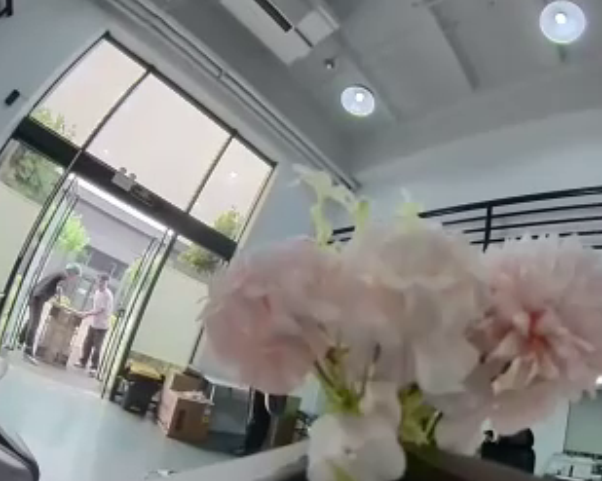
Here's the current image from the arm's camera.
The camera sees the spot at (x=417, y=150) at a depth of 4.86 m.
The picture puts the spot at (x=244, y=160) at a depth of 5.42 m.
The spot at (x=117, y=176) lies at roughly 4.02 m from the camera.
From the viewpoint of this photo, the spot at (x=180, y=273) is 4.57 m away.
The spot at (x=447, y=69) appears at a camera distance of 4.36 m.
